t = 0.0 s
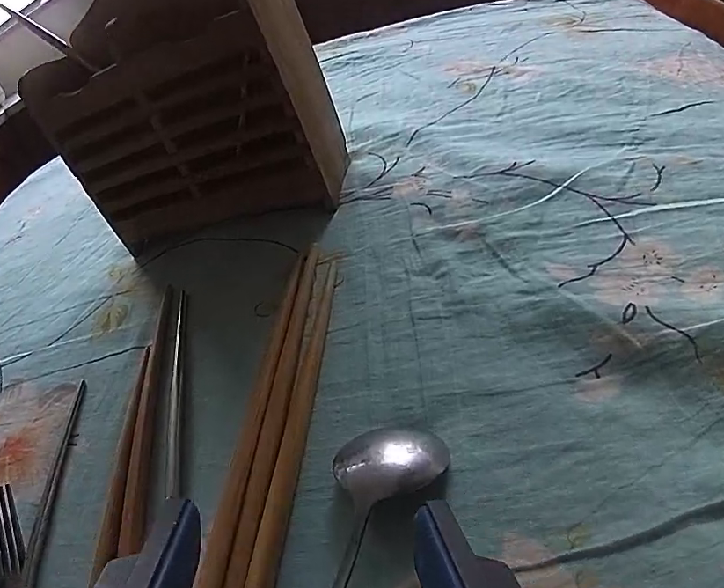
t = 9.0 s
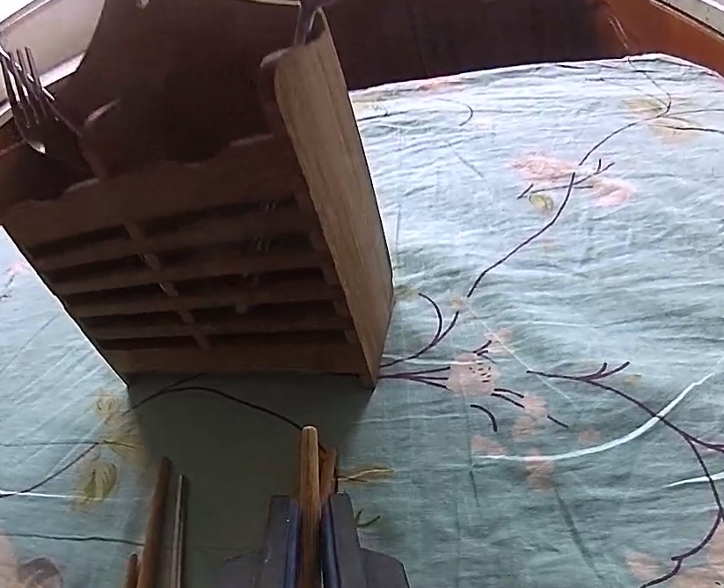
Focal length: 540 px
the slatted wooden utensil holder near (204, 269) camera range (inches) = 7.3
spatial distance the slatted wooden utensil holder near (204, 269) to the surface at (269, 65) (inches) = 3.1
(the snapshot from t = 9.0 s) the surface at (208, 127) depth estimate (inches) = 8.0
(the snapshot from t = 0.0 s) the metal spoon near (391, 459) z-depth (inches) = 5.8
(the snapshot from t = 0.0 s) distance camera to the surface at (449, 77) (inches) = 13.9
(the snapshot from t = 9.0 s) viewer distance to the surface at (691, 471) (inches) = 5.9
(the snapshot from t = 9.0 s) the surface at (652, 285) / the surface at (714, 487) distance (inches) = 3.9
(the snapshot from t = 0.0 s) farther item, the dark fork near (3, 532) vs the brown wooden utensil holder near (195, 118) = brown wooden utensil holder
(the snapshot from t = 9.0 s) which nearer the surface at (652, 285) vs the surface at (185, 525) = surface at (185, 525)
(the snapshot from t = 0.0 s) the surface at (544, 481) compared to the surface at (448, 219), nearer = surface at (544, 481)
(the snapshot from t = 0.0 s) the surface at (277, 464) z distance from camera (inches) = 6.3
